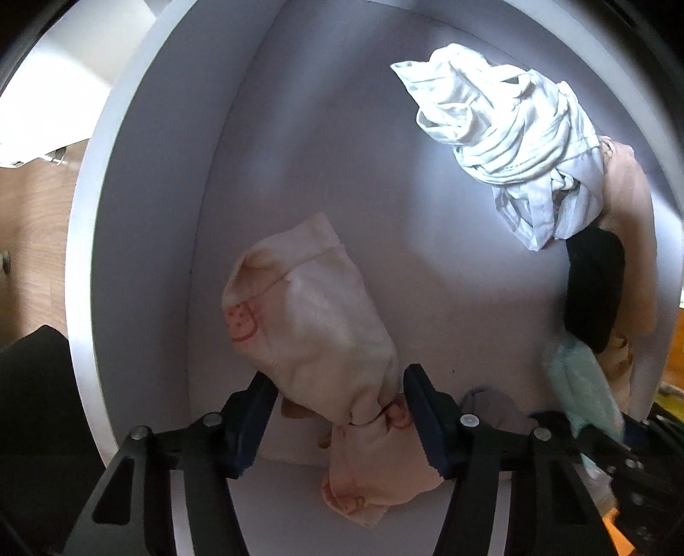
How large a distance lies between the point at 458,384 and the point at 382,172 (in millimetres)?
127

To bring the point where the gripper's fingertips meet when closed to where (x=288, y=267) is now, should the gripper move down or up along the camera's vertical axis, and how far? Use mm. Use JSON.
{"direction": "up", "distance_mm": 46}

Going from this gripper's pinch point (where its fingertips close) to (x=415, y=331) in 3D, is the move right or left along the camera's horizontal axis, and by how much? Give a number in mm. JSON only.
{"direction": "right", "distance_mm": 40}

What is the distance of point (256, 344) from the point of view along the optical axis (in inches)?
3.94

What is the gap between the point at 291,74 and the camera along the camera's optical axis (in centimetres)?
11.0

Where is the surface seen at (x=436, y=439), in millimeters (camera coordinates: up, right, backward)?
(-46, 31, -72)

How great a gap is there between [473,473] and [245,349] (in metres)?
0.092

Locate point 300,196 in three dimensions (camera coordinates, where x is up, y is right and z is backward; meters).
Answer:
(0.048, -0.019, -0.120)

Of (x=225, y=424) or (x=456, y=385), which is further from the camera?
(x=456, y=385)

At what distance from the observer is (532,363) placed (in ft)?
0.473

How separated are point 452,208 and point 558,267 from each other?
0.310ft

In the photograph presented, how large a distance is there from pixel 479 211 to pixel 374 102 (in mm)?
83

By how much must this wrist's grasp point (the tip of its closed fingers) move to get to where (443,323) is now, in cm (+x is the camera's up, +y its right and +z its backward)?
(2.0, 5.5, -0.3)

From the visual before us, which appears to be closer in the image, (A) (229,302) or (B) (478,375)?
(A) (229,302)

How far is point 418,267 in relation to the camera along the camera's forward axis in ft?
0.420

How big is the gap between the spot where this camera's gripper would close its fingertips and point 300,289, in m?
0.050

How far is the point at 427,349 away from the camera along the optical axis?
0.136 metres

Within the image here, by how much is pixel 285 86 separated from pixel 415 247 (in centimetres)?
11.7

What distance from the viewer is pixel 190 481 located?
0.048 m

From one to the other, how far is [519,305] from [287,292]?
0.136m

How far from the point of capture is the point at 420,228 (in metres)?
0.125

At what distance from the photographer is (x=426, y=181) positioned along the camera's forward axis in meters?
0.123

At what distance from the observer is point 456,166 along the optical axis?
123mm

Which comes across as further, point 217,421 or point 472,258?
point 472,258

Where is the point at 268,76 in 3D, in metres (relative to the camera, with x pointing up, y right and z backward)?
(0.129, -0.042, -0.110)
